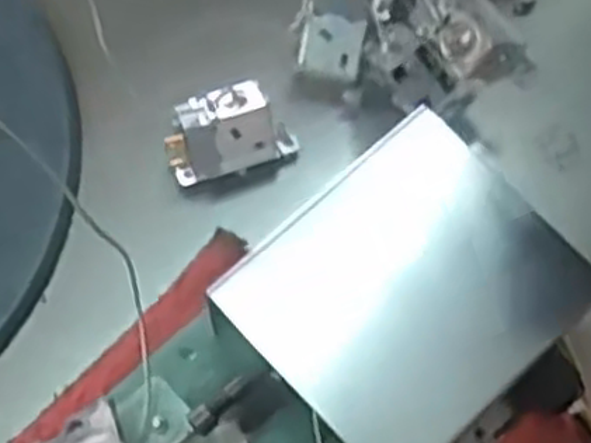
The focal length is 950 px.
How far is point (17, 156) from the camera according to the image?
19.25 inches

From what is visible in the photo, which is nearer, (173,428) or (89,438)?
(89,438)

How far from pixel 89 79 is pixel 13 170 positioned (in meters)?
0.07

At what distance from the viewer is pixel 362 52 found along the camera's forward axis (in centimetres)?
48.2

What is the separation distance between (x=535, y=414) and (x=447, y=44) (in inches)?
6.96

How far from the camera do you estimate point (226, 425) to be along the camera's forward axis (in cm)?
44.1

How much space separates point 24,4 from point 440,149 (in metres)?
0.26

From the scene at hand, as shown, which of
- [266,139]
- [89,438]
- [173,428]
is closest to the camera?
[89,438]

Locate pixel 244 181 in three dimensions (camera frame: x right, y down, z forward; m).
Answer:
(-0.026, -0.021, 0.495)

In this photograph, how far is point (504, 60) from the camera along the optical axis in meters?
0.46

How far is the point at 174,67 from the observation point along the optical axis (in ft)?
1.74

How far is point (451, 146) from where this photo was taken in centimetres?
39.7

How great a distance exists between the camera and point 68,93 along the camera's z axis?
50.2 cm

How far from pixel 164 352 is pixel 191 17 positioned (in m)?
0.19

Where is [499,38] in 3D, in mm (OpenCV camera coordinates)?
(97, -87, 457)

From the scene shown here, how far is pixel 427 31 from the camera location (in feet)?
1.48

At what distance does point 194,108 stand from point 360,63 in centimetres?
8.8

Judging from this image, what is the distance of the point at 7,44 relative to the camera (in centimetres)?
51.0

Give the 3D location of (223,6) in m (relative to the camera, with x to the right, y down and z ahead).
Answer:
(-0.040, -0.120, 0.531)

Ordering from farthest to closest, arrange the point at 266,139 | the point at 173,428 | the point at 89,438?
the point at 266,139 > the point at 173,428 > the point at 89,438

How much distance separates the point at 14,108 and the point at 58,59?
0.04 metres

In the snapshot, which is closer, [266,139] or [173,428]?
[173,428]
